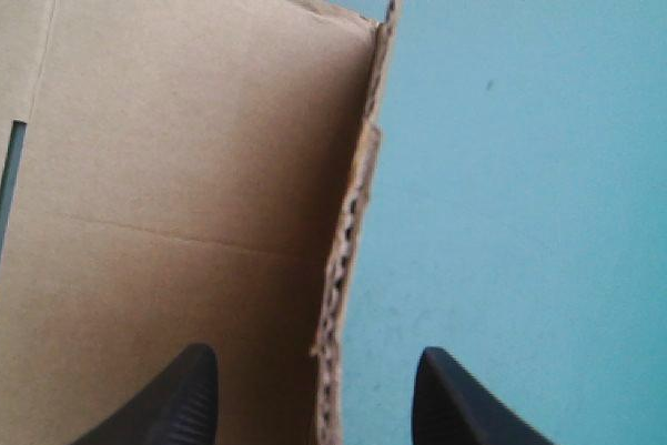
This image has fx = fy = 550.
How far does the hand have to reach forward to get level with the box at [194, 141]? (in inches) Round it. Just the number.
3
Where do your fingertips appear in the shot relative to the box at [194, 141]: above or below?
below
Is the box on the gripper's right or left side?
left
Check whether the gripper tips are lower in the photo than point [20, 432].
no
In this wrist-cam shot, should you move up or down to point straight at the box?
up
